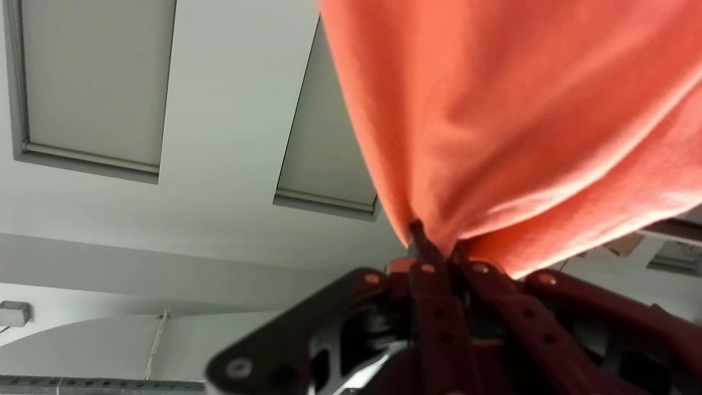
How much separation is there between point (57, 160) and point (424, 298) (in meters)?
2.84

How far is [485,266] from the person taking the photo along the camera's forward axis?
0.415 feet

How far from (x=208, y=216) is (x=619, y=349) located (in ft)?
8.69

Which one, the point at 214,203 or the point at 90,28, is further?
the point at 214,203

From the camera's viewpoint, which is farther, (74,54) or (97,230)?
(97,230)

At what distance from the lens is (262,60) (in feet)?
6.92

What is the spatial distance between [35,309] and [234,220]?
1234 millimetres

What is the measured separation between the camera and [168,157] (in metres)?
2.35

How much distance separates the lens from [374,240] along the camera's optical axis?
276.2 cm

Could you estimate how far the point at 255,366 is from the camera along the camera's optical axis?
8.6 centimetres

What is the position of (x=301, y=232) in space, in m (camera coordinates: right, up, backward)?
(-0.343, -0.220, -2.671)

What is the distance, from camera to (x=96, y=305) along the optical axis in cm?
238.8

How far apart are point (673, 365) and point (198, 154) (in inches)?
97.63

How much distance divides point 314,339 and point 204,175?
2.50m

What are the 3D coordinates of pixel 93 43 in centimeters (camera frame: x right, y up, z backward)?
(-132.7, 79.9, -206.1)

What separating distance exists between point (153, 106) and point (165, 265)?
1.01 meters

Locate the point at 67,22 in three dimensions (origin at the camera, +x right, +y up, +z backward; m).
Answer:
(-1.421, 0.882, -2.007)

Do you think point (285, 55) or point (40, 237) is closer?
point (285, 55)

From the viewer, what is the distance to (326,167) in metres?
2.50

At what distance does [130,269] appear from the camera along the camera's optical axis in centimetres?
250.1

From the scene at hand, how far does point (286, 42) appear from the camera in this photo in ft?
6.81
